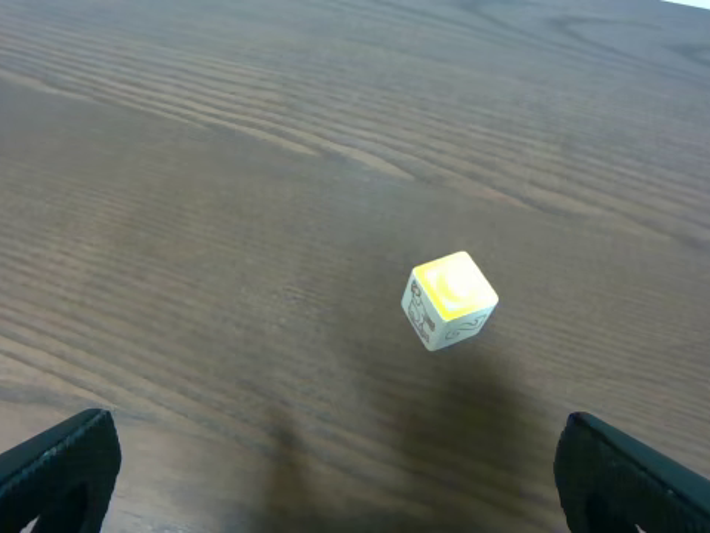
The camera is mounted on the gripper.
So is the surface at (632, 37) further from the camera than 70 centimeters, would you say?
No

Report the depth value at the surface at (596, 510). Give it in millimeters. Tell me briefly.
Seen from the camera, the surface at (596, 510) lies at a depth of 84 millimeters.

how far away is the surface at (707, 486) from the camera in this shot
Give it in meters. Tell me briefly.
Seen from the camera, the surface at (707, 486) lies at a depth of 0.067 meters.

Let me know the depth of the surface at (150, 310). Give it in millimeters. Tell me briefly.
Measured from the camera, the surface at (150, 310) is 223 millimeters away.

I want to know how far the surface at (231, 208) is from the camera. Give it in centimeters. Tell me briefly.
In camera coordinates, the surface at (231, 208) has a depth of 26.5 centimeters.

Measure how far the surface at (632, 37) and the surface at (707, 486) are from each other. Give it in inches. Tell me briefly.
distance from the surface at (632, 37) to the surface at (707, 486) is roughly 18.9 inches

